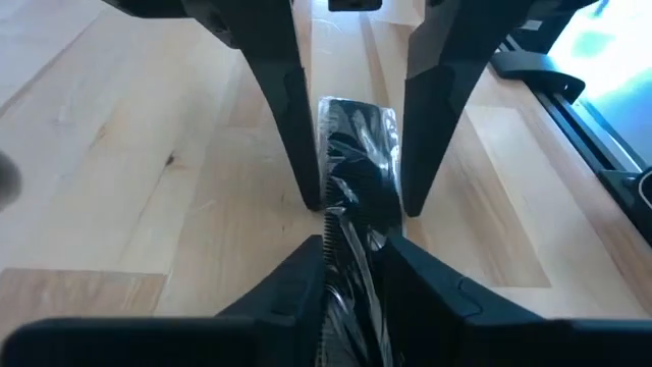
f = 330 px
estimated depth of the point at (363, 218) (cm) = 12
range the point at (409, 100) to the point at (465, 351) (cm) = 9
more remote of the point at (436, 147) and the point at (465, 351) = point at (436, 147)
